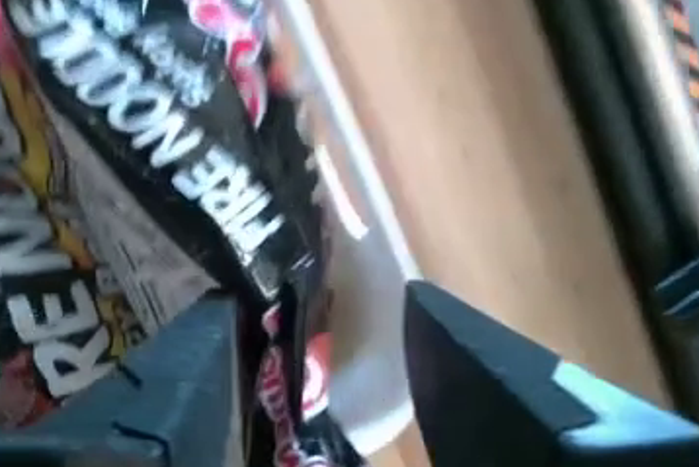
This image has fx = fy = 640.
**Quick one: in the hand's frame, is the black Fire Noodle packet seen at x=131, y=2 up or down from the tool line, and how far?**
up by 5.0 cm

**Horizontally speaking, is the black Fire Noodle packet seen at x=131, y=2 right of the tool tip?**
no

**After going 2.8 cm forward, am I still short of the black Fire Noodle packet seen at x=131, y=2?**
no

